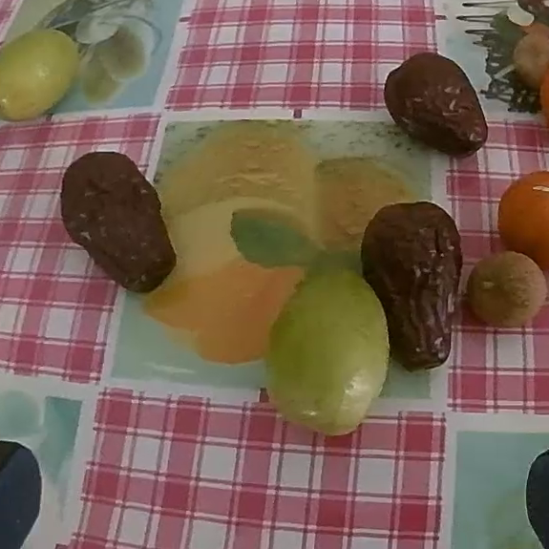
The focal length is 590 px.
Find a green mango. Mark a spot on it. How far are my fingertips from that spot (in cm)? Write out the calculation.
Where the fingertips would meet: pixel (277, 427), depth ≈ 13.1 cm
Green mango: pixel (328, 342), depth ≈ 16.9 cm
Forward = object depth − fingertip depth = 16.9 − 13.1 = 3.8 cm
Right of the fingertips ≈ 1.5 cm
Down from the fingertips ≈ -1.5 cm
Straight-line distance = √(forward² + right² + down²) = √(3.8² + 1.5² + (-1.5)²) = 4.4 cm
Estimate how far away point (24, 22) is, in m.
0.306
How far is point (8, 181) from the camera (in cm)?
25.5
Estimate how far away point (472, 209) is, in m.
0.218
